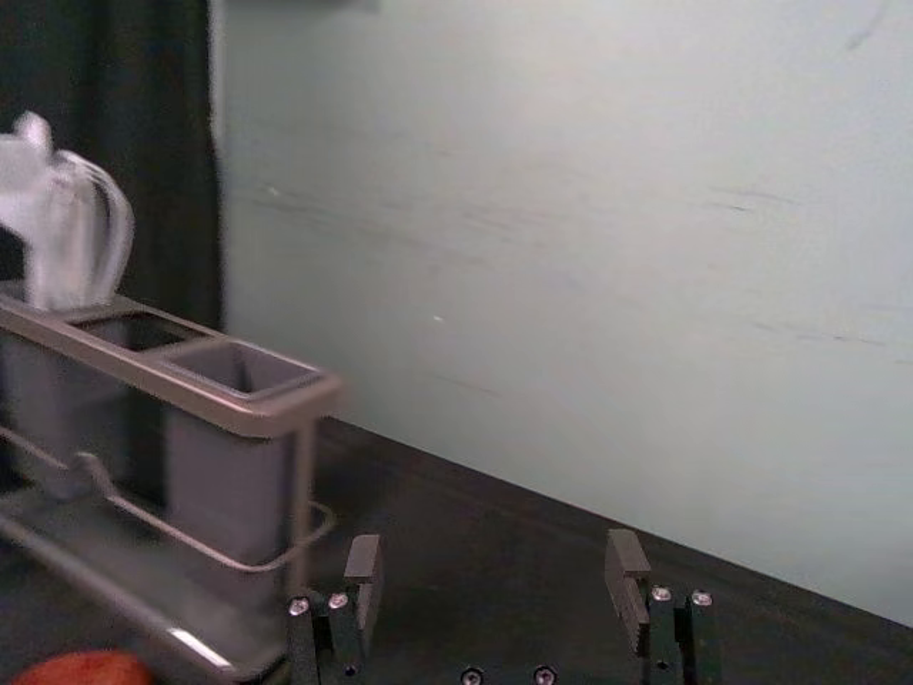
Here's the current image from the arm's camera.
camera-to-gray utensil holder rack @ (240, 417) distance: 0.231 meters
